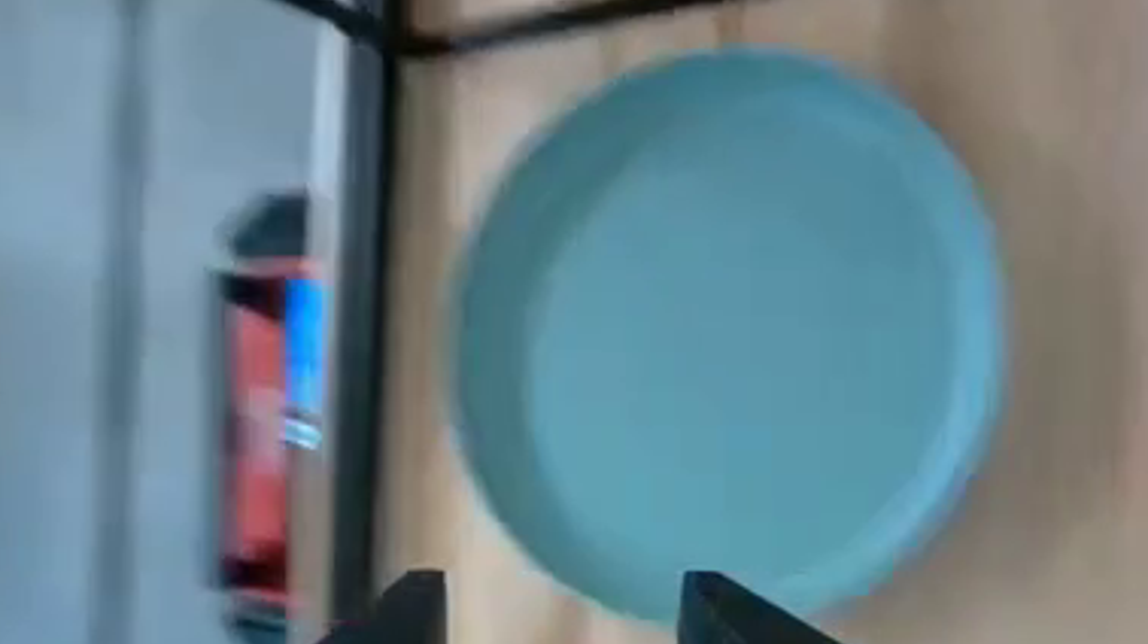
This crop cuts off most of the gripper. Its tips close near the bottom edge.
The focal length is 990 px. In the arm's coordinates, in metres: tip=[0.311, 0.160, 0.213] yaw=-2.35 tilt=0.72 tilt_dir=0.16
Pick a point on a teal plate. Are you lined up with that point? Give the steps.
Teal plate: at (727, 299)
Where the gripper would land if lowered straight down: (956, 540)
Gap right in the image: about -0.067 m
Gap up in the image: about 0.079 m
Image right, in the arm's axes = (cos(yaw), sin(yaw)) = (cos(-2.35), sin(-2.35)) = (-0.703, -0.711)
Image up, in the arm's axes = (-sin(yaw), cos(yaw)) = (0.711, -0.703)
Move = gap right * image right + gap up * image up = -0.067 * (-0.703, -0.711) + 0.079 * (0.711, -0.703) = (0.103, -0.008) m
Goal = tip + move = (0.311, 0.160) + (0.103, -0.008) = (0.414, 0.152) m
Length of the move = sqrt(0.103^2 + (-0.008)^2) = 0.103 m
Lined up (within 0.02 m)? 0.103 >= 0.02, so no
